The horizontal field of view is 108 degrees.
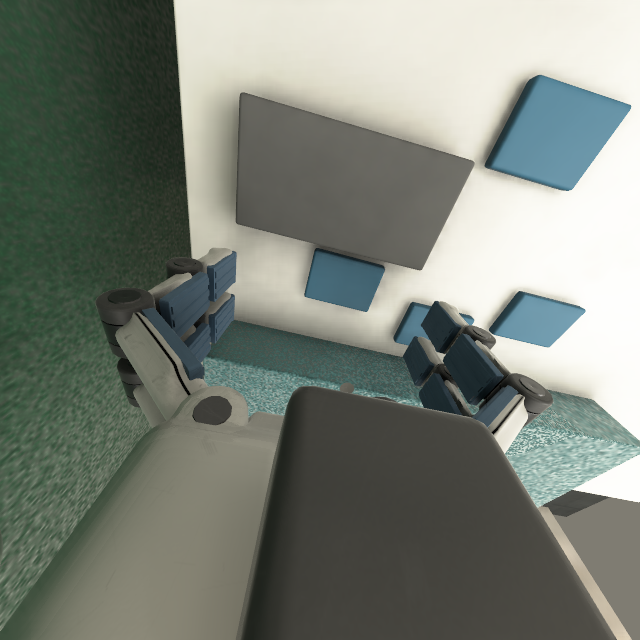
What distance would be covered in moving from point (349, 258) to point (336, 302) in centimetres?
3.5

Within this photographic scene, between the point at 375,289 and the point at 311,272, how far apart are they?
0.160ft

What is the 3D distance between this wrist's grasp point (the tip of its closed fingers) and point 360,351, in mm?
72

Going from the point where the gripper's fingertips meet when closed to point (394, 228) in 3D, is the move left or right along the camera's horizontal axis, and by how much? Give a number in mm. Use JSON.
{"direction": "right", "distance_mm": 37}

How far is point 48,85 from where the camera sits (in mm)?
219

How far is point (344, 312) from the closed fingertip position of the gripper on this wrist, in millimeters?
45

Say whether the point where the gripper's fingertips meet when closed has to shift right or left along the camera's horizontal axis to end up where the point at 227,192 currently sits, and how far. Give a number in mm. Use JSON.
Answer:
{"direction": "left", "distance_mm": 66}

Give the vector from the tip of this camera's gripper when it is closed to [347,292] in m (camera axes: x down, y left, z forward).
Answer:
(-0.014, -0.015, 0.024)

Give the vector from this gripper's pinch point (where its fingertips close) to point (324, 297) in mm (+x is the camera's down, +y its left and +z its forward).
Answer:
(-11, 3, 28)

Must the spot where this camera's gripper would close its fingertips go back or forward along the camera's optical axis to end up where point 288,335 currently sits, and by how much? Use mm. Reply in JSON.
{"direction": "forward", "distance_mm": 51}

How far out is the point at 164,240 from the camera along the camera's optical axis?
432 mm

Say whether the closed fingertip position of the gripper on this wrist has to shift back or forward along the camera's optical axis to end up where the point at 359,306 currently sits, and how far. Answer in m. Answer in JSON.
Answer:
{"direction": "forward", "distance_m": 0.030}

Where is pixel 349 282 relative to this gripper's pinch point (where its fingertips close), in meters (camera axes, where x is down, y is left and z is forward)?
(-0.021, -0.016, 0.020)

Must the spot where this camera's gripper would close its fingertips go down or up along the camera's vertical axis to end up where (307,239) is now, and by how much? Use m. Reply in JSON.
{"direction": "up", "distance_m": 0.042}

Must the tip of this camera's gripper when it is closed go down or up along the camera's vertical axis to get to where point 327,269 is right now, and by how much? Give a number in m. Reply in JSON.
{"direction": "up", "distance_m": 0.029}

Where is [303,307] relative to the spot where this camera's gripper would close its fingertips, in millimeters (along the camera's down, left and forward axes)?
(-4, 20, 43)

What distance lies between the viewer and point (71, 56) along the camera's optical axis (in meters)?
0.23

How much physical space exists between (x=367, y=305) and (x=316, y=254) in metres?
0.06

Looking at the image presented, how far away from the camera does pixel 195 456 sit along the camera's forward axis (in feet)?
0.14

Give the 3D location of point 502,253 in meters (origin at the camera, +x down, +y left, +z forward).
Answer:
(-0.046, -0.126, 0.160)
